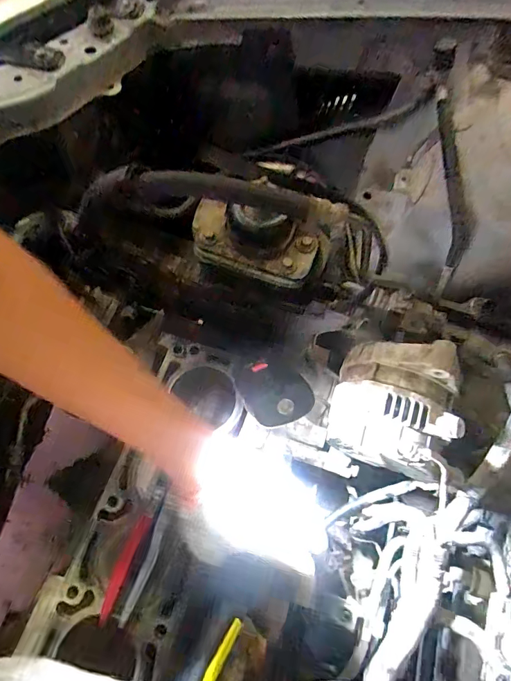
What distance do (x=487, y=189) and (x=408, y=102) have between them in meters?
0.217

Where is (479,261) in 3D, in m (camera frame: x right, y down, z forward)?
(0.251, -0.088, 0.479)

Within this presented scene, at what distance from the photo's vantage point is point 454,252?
48.0cm

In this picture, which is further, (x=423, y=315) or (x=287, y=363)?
(x=287, y=363)

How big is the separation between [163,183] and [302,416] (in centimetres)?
37.7

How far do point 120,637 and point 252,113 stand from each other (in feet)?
2.085

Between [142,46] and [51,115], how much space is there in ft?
0.451

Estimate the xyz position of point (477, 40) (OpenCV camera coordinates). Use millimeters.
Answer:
(253, -342, 488)

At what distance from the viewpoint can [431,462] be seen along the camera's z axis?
17.03 inches

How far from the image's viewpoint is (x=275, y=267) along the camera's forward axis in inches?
22.59

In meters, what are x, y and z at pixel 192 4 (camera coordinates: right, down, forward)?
(-0.075, -0.403, 0.514)

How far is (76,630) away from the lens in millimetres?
428

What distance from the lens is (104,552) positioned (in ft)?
1.513

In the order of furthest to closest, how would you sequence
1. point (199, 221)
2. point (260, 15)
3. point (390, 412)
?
1. point (199, 221)
2. point (260, 15)
3. point (390, 412)

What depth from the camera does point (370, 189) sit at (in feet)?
1.886

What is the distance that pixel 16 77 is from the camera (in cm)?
45.5

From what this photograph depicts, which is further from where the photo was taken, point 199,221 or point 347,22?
point 199,221

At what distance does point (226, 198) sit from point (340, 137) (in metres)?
0.192

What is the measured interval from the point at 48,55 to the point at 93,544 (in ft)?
1.753

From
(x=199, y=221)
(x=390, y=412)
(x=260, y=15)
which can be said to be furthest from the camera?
(x=199, y=221)

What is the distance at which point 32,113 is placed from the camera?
1.489 feet

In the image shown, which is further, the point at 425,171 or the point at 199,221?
the point at 199,221

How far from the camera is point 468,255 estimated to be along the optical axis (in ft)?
1.562
